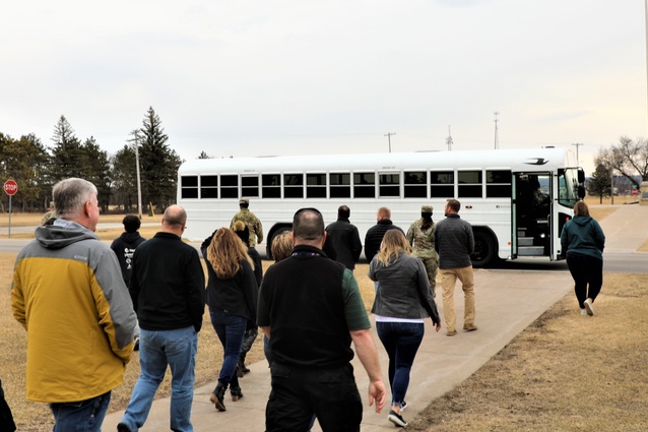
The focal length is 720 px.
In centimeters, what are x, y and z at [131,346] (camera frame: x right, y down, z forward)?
(-99, 67, 367)

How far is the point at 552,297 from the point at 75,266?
11615 mm

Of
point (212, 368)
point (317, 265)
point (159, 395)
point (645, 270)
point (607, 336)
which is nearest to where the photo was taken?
point (317, 265)

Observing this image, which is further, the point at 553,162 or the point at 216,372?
the point at 553,162

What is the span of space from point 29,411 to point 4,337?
12.8 ft

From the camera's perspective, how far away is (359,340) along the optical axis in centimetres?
413

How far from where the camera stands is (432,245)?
10.2m

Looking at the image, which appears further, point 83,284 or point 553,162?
point 553,162

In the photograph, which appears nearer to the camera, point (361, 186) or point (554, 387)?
point (554, 387)

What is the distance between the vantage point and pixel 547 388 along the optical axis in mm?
7419

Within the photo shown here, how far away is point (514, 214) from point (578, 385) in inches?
453

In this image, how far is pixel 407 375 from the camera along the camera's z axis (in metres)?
6.38

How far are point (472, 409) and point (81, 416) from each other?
13.6ft

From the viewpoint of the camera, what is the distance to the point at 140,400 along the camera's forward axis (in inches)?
213

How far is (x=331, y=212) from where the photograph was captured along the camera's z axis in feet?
68.5

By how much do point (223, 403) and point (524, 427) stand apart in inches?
106

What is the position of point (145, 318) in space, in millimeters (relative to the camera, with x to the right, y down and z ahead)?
(-1373, 790, 5511)

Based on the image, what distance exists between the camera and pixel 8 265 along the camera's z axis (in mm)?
19861

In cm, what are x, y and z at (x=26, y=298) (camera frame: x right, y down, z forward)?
(-154, 43, 366)

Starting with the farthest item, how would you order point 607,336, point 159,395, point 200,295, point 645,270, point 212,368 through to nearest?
point 645,270 > point 607,336 > point 212,368 > point 159,395 > point 200,295

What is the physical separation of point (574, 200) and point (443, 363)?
11.5 meters

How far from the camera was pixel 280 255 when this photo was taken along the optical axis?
604 centimetres

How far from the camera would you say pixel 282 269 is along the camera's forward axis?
4222 millimetres
